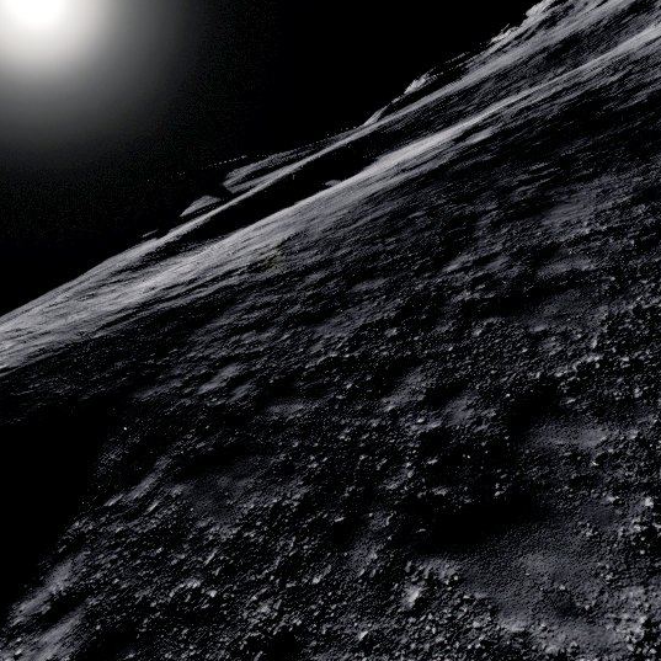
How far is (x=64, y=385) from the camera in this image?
10.5 metres

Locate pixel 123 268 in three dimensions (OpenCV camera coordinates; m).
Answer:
(-13.21, -3.98, 25.18)

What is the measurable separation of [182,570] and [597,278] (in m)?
7.65

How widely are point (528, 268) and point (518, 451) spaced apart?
4.36 metres

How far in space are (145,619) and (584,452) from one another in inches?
209

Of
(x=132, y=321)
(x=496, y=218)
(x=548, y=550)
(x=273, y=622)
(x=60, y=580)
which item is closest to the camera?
(x=548, y=550)

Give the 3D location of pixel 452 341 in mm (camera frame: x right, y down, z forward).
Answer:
(2044, 172, 6617)

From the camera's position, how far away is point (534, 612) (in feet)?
11.0

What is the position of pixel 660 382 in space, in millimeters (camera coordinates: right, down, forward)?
(3905, 603, 4648)

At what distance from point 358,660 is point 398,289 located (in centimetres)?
666

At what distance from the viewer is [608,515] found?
147 inches

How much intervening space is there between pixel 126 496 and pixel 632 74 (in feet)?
77.5

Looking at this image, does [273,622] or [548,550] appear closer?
[548,550]

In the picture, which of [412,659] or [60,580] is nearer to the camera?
[412,659]

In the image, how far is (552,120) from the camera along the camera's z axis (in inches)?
623

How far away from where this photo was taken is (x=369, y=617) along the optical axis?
12.4ft

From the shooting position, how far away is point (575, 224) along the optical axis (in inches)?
332

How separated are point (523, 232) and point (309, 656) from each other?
883cm

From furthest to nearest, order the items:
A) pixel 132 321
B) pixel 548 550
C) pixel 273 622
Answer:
pixel 132 321 → pixel 273 622 → pixel 548 550

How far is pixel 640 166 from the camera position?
9.56m

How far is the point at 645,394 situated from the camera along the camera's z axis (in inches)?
180

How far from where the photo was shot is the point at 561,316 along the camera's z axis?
6176mm
